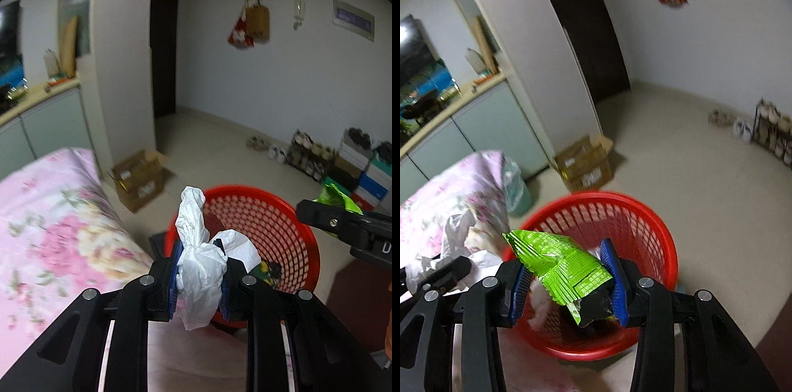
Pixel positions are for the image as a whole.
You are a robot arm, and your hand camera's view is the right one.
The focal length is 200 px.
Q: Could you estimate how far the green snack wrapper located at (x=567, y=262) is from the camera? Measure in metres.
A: around 0.094m
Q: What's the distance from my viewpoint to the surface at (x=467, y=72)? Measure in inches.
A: around 43.4in
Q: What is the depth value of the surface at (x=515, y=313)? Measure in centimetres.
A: around 6.3cm
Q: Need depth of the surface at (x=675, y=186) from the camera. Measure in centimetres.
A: around 106.6cm
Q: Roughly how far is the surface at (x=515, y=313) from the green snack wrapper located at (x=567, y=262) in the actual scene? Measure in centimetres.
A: around 3.7cm
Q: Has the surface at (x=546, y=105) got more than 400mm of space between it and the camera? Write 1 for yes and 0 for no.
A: 1
